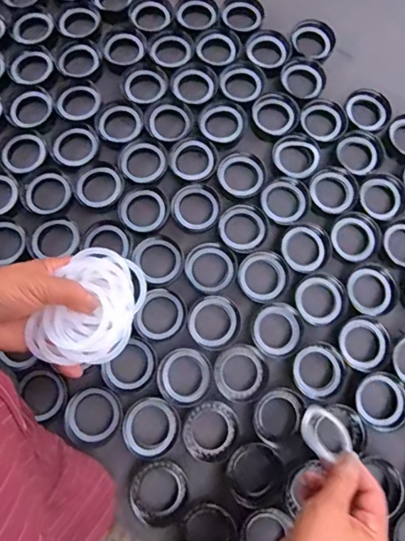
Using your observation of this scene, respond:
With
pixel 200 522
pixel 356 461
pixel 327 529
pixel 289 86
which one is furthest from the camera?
pixel 289 86

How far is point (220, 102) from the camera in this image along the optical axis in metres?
0.638

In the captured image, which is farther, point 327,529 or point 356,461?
point 356,461

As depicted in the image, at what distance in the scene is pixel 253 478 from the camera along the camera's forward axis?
1.876 feet

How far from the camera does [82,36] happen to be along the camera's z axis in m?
0.678

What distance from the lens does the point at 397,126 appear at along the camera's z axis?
2.106ft

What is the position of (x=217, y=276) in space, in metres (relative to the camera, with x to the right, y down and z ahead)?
(0.021, 0.007, 0.606)

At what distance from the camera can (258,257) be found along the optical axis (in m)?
0.591

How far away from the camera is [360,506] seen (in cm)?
41.7

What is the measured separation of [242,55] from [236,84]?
0.042 metres

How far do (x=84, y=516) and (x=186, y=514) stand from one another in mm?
140

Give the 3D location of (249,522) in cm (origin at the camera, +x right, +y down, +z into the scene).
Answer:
(5.5, 29.8, 55.0)

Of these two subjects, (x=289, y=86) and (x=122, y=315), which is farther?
(x=289, y=86)

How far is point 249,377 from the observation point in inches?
23.14

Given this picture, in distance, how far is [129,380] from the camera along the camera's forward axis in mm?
564

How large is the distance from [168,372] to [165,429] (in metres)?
0.069

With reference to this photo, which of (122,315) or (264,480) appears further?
(264,480)

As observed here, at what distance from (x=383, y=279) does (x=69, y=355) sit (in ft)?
1.388

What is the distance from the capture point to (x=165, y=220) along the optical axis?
0.595m

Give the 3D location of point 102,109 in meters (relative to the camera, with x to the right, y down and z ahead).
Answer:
(-0.145, -0.234, 0.623)

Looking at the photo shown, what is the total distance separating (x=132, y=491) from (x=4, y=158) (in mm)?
472

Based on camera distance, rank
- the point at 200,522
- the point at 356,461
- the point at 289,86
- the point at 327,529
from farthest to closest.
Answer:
the point at 289,86, the point at 200,522, the point at 356,461, the point at 327,529
